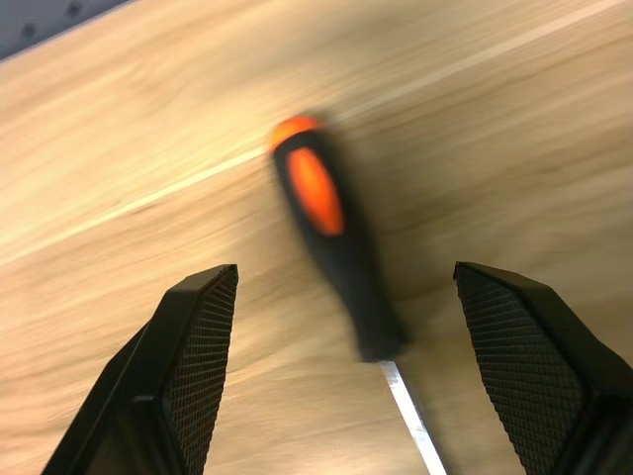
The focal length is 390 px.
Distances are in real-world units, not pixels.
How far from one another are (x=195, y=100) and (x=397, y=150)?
0.10m

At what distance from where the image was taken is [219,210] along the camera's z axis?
16.4 cm

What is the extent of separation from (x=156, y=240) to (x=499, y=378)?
0.14m

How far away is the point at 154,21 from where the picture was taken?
196mm

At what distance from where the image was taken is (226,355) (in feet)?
0.30

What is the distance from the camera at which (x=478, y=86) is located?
151 millimetres

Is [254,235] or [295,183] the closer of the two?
[295,183]

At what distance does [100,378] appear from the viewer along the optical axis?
0.06 m

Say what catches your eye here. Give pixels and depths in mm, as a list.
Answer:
- slim screwdriver [332,237]: 131 mm

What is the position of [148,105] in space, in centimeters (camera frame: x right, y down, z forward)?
(-8.0, -6.4, 18.5)

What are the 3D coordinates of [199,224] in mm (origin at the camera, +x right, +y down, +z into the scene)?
(-49, -7, 165)

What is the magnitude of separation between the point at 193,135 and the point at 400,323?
0.396 feet

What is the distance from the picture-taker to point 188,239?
165 mm

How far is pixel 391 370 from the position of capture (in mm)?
133

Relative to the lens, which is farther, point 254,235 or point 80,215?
point 80,215

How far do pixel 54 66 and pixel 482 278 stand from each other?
23.2cm

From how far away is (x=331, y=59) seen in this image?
168mm
